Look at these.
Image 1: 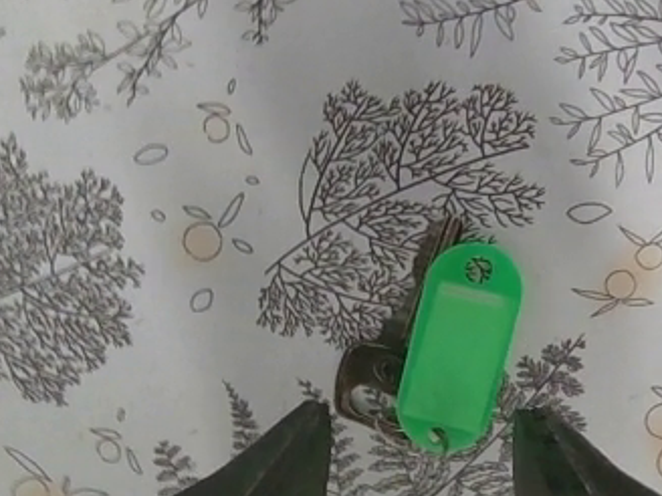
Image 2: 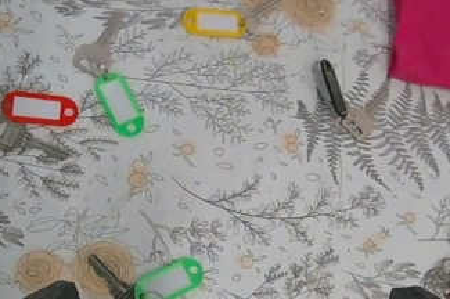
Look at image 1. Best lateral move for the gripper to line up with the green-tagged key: right.
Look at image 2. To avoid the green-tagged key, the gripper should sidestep right.
